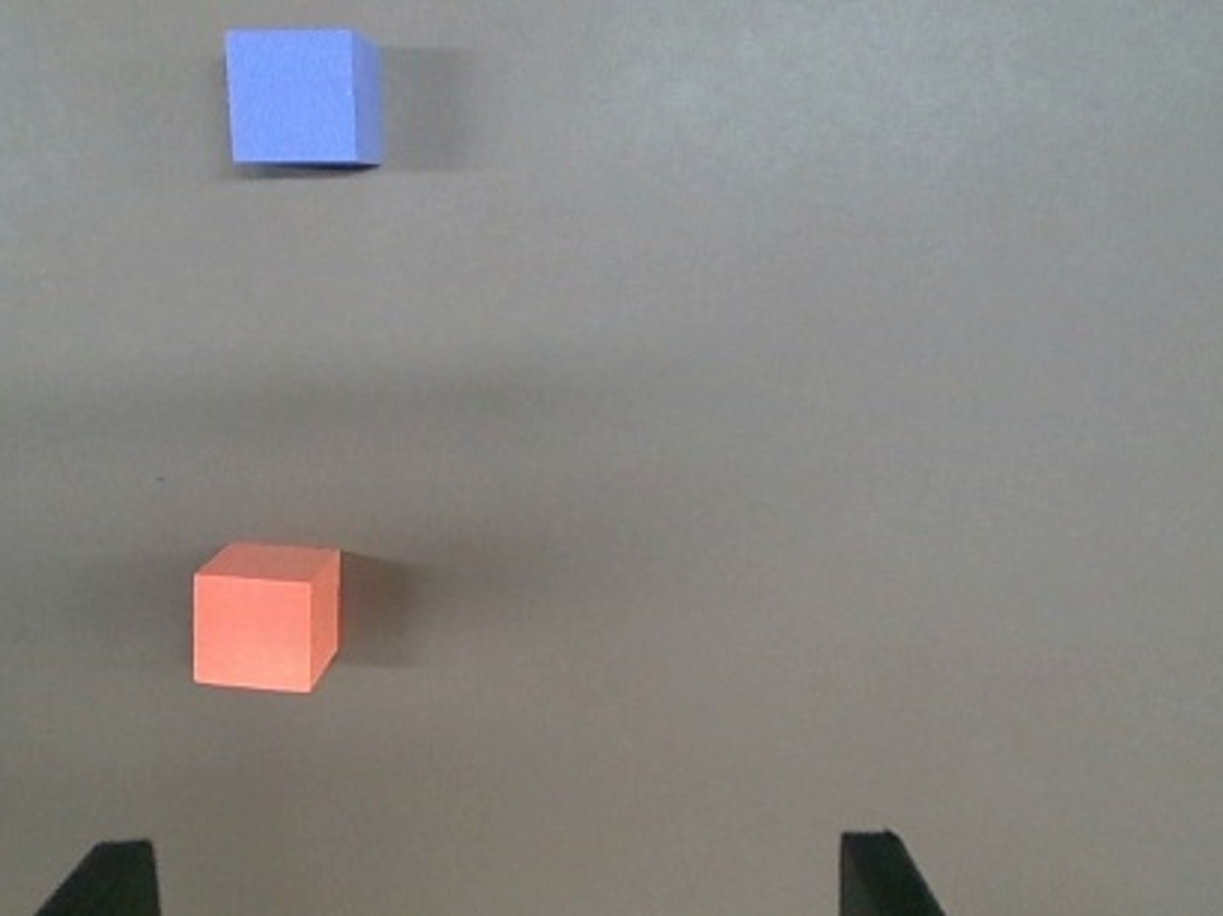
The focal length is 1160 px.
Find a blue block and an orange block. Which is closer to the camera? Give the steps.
Blue block: at (302, 85), depth ≈ 53.3 cm
Orange block: at (261, 595), depth ≈ 59.4 cm
Comparison: 53.3 < 59.4
Answer: blue block
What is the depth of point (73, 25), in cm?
59.8
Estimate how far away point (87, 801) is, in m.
0.690
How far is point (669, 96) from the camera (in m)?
0.590
